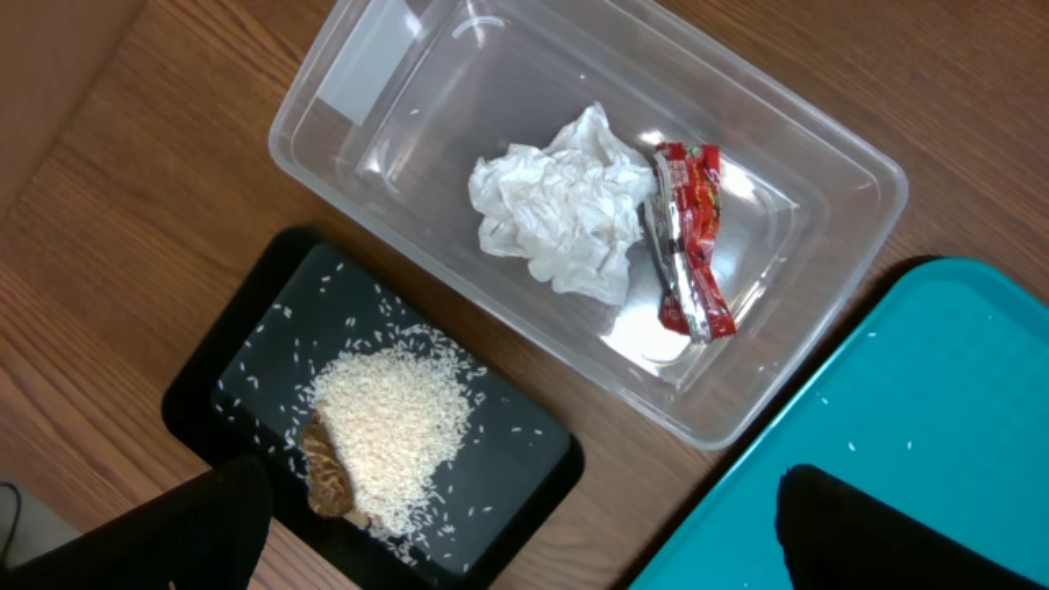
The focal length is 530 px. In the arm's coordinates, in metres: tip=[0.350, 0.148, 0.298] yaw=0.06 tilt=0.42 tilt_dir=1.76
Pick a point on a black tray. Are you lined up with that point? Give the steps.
Black tray: at (515, 472)
Spot straight below the gripper: (547, 342)
Error right in the picture ≈ -0.025 m
Error up in the picture ≈ -0.113 m
Picture right, in the arm's axes = (cos(yaw), sin(yaw)) = (cos(0.06), sin(0.06)) = (0.998, 0.060)
Picture up, in the arm's axes = (-sin(yaw), cos(yaw)) = (-0.060, 0.998)
Move = error right × picture right + error up × picture up = -0.025 × (0.998, 0.060) + (-0.113) × (-0.060, 0.998) = (-0.018, -0.114) m
New position = tip + move = (0.350, 0.148) + (-0.018, -0.114) = (0.332, 0.034) m
Distance to move = √((-0.018)² + (-0.114)²) = 0.115 m
Lined up (within 0.02 m)? 0.115 ≥ 0.02, so no
